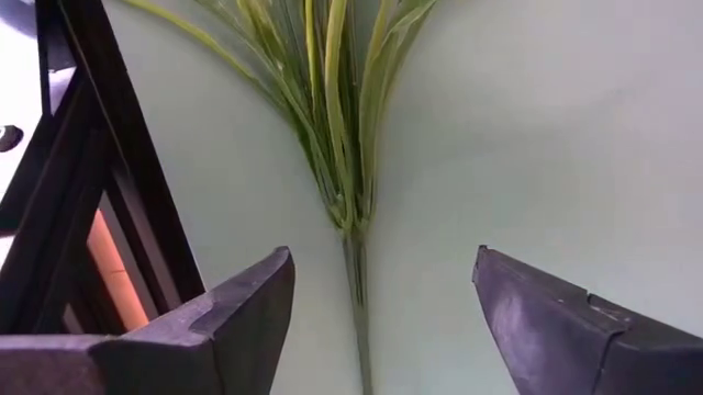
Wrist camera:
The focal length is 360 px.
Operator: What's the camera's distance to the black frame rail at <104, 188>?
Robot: Approximately 0.142 meters.
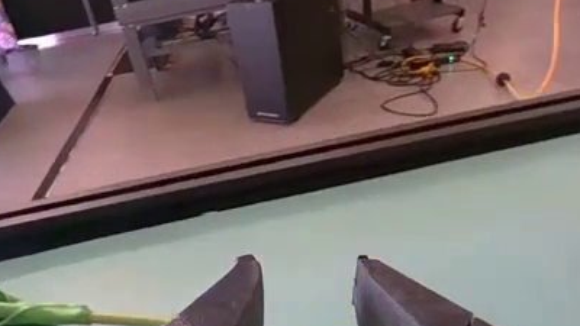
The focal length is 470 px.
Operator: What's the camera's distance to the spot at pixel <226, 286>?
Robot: Approximately 0.086 meters.
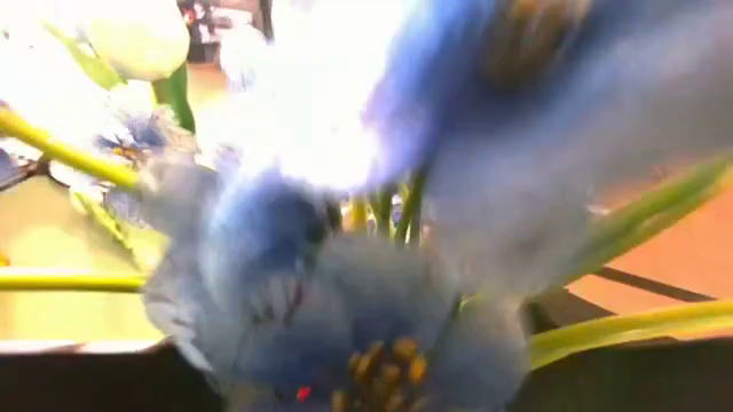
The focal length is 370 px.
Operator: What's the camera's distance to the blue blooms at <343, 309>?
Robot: Approximately 0.063 meters.
